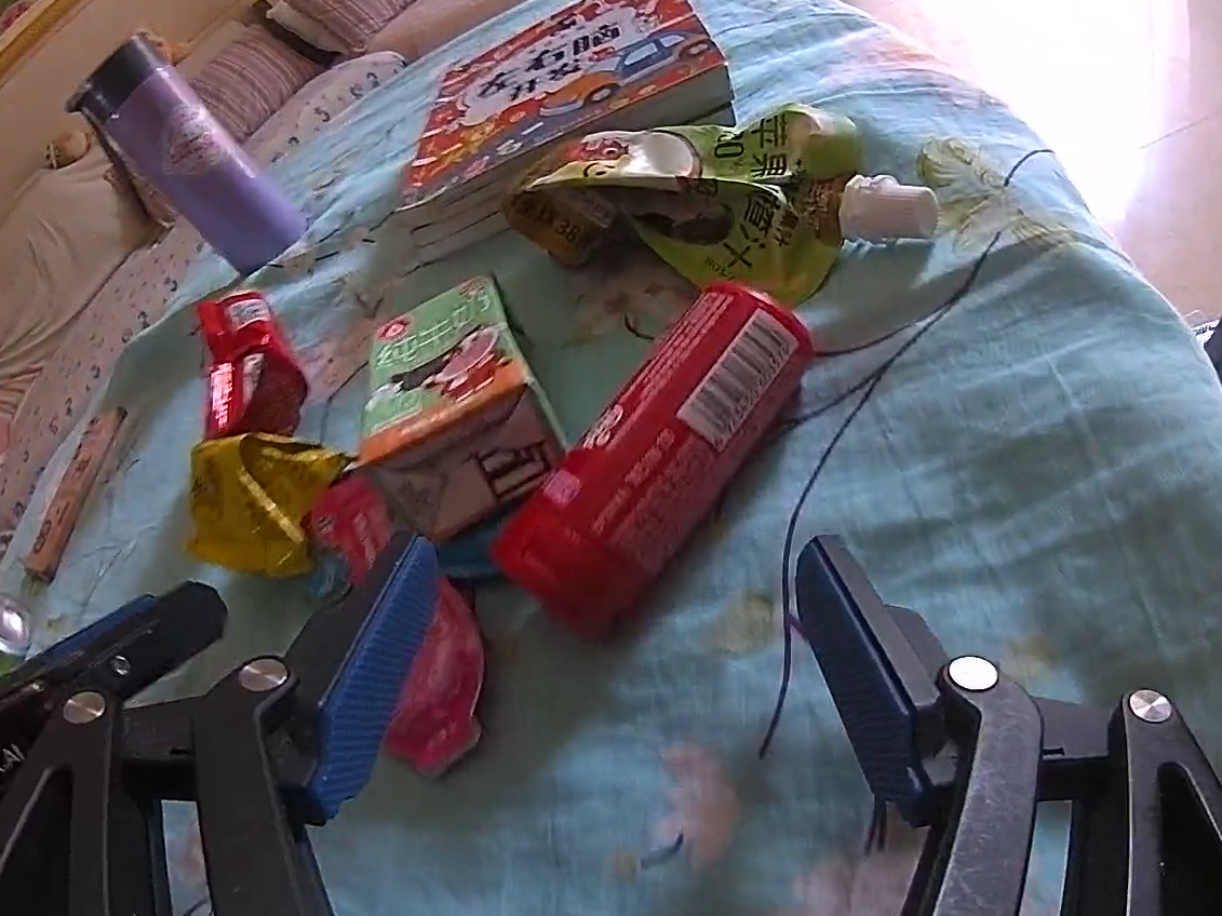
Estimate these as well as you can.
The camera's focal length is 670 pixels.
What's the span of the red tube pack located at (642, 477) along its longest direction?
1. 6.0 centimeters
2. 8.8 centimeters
2

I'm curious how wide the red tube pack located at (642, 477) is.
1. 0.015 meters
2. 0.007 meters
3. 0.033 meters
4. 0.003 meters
3

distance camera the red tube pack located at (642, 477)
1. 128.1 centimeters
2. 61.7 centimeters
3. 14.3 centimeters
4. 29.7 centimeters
3

